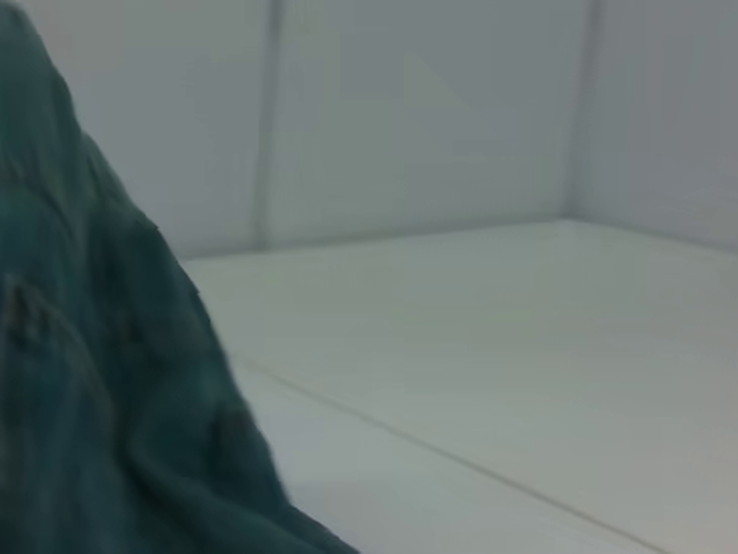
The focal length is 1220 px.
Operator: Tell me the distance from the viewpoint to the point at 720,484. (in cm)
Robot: ~56.7 cm.
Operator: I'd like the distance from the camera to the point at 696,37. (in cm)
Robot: ~112.1 cm.
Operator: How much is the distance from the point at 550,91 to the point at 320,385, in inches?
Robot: ~22.4 in.
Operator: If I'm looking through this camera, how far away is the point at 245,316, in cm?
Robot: ~80.4 cm.
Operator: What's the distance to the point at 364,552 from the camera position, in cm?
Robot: ~46.3 cm.
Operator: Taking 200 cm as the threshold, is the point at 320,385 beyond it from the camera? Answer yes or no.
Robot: No.
